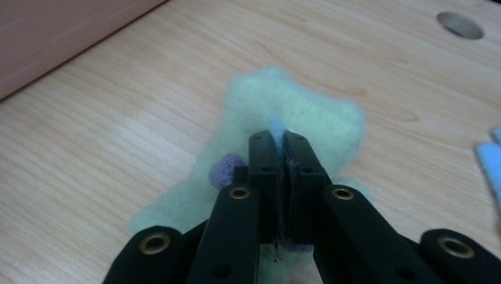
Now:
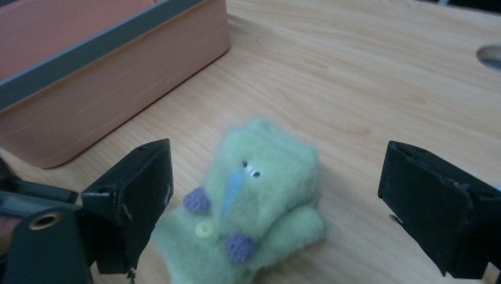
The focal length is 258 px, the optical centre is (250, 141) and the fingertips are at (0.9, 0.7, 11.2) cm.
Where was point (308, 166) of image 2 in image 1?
[359, 126]
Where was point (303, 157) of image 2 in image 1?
[347, 115]
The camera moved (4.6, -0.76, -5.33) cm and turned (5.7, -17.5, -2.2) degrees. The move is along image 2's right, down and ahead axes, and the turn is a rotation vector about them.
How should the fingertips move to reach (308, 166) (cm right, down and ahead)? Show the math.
In image 1: (359, 126)
Lens distortion: small
Without the rotation = (359, 126) rotated by (-5.7, 17.5, 2.2) degrees = (470, 158)
Parallax in x = 470 - 308 = 162 px
Pixels from centre = 470 - 250 = 220 px
Depth = (focal length · move right - pixels from centre · move ahead) / parallax = (258 · 4.6 - 220 · (-5.33)) / 162 = (1186.8 - (-1172.6)) / 162 = 2359.4 / 162 = 14.6 cm
Right of the camera = (x - centre x) · depth / focal length = (308 - 250) · 14.6 / 258 = 3.3 cm
Down from the camera = (y - centre y) · depth / focal length = (166 - 141) · 14.6 / 258 = 1.4 cm
Offset = (right, down, depth) - fingertips = (3.3, 1.4, 14.6) - (0.9, 0.7, 11.2) = (2.4, 0.7, 3.4) cm
Between the fingers? no
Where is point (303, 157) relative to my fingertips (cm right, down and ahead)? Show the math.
In image 1: (347, 115)
Lens distortion: small
Without the rotation = (347, 115) rotated by (-5.7, 17.5, 2.2) degrees = (452, 145)
Parallax in x = 452 - 303 = 149 px
Pixels from centre = 452 - 250 = 202 px
Depth = (focal length · move right - pixels from centre · move ahead) / parallax = (258 · 4.6 - 202 · (-5.33)) / 149 = (1186.8 - (-1076.66)) / 149 = 2263.46 / 149 = 15.2 cm
Right of the camera = (x - centre x) · depth / focal length = (303 - 250) · 15.2 / 258 = 3.1 cm
Down from the camera = (y - centre y) · depth / focal length = (157 - 141) · 15.2 / 258 = 0.9 cm
Offset = (right, down, depth) - fingertips = (3.1, 0.9, 15.2) - (0.9, 0.7, 11.2) = (2.2, 0.2, 4.0) cm
Between the fingers? no
